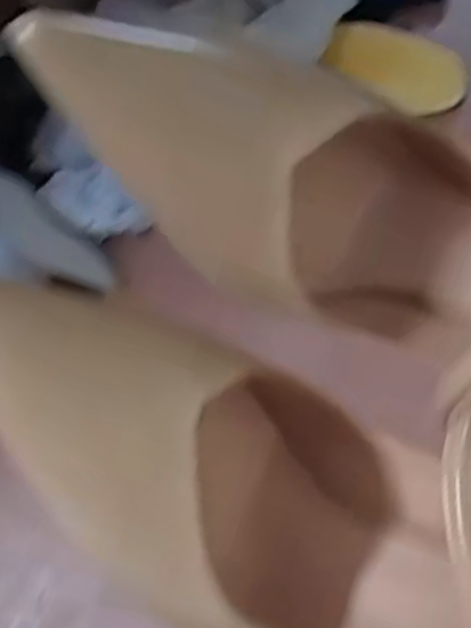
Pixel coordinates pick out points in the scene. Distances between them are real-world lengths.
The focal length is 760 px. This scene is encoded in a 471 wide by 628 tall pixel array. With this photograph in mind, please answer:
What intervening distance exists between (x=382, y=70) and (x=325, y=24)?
4.8cm

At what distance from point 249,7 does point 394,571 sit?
1.269 feet

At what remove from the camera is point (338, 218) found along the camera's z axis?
0.849 ft

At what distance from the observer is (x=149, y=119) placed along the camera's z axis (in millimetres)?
204

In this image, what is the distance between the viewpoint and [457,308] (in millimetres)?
263

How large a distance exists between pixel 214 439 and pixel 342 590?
65 mm

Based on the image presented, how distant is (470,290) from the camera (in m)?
0.261

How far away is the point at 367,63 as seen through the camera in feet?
1.636

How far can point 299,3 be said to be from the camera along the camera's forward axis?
492mm

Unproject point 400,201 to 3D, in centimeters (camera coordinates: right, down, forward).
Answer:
(5.8, -3.9, 26.0)

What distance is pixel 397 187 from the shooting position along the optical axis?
10.15 inches

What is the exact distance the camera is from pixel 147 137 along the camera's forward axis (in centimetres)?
20.5

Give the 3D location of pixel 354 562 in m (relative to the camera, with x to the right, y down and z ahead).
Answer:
(0.040, 0.082, 0.245)

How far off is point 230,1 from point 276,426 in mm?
320

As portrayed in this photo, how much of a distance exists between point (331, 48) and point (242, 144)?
33.1 cm

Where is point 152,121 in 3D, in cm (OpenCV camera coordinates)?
(-2.1, -5.1, 20.4)

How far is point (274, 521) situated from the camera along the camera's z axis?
0.250 metres
